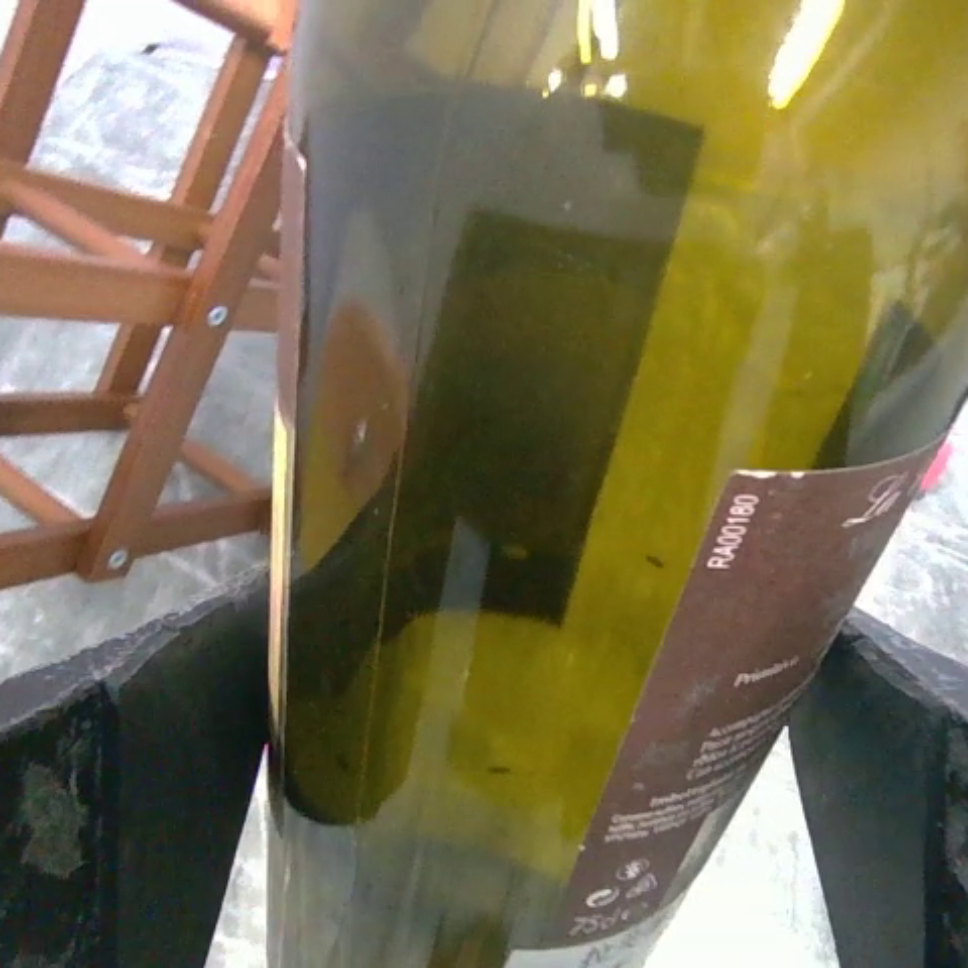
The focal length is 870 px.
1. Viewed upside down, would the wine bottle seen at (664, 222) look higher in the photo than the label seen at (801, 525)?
No.
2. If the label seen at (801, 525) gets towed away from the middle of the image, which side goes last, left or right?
Left.
